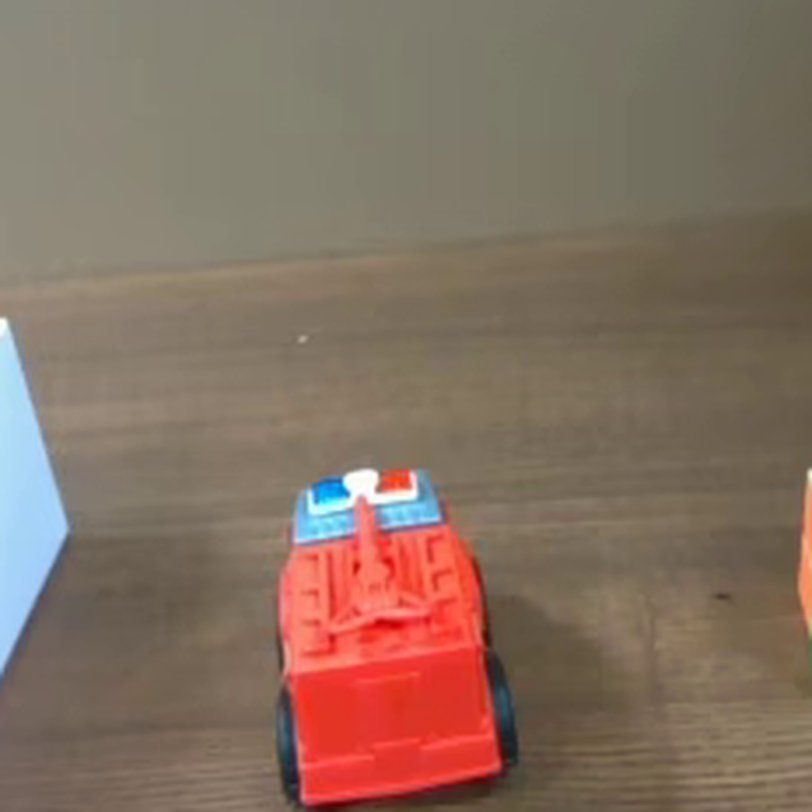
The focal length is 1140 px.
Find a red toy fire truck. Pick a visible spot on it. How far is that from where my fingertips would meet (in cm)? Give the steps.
Where the fingertips would meet: pixel (474, 685), depth ≈ 9.5 cm
Red toy fire truck: pixel (397, 715), depth ≈ 27.3 cm
Ahead = object depth - fingertip depth = 27.3 - 9.5 = 17.8 cm
Right of the fingertips ≈ -1.9 cm
Down from the fingertips ≈ 7.3 cm
Distance = √(ahead² + right² + down²) = √(17.8² + (-1.9)² + 7.3²) = 19.3 cm
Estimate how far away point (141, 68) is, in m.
0.59
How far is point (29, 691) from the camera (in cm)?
35.2
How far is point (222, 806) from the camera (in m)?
0.31
